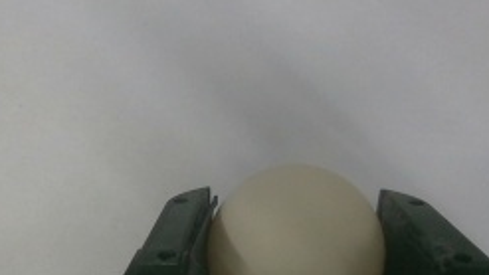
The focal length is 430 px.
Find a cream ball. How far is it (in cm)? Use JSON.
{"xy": [297, 252], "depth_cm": 8.1}
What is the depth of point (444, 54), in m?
0.197
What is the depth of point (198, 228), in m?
0.087
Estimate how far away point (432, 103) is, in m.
0.193
